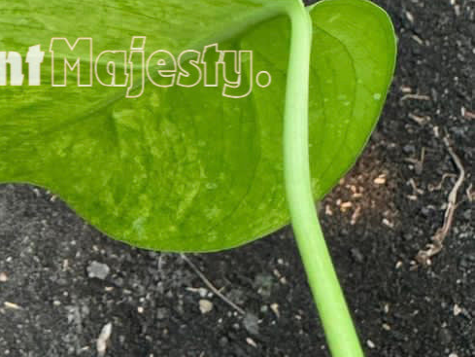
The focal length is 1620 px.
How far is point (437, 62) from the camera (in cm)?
126.1
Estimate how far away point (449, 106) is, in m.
1.246
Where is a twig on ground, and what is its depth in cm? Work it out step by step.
Pixel: (447, 212)
Endpoints: (428, 264), (459, 160)
Apparent size = sqrt((459 - 428)^2 + (264 - 160)^2) = 109 px
Real size ≈ 8.0 cm
Depth = focal length * real size / apparent size = 1620 * 8.0 / 109 = 118.9 cm
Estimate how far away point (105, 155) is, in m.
0.920
